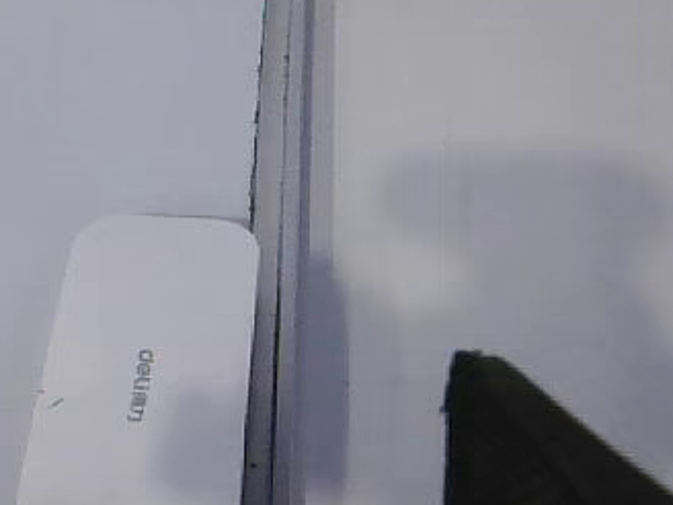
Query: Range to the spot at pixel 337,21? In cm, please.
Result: 43.3
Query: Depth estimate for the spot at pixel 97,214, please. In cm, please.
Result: 36.4
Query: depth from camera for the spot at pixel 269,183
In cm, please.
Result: 37.4
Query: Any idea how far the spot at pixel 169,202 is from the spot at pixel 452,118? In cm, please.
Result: 11.9
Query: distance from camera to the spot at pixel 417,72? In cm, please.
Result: 41.8
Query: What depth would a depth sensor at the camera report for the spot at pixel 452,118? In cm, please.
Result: 40.6
